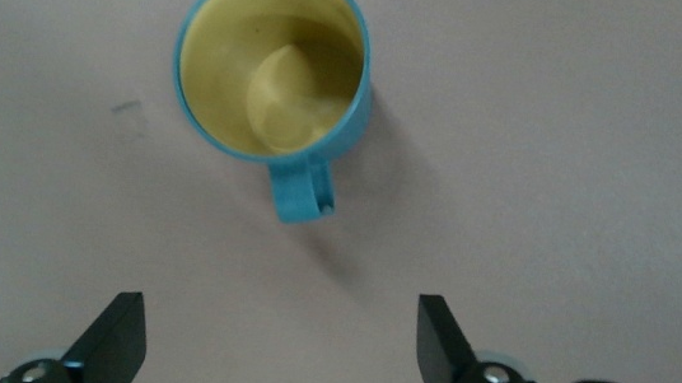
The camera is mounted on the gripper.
I need to move sideways to line up with the cup @ (272, 50), and the move is 1.3 cm to the left.
The hand-frame displacement from the fingertips to the handle @ (300, 183) is 0.6 cm to the right, 4.1 cm up and 4.0 cm forward.
The gripper's remaining advance to be level with the cup @ (272, 50) is 13.4 cm.
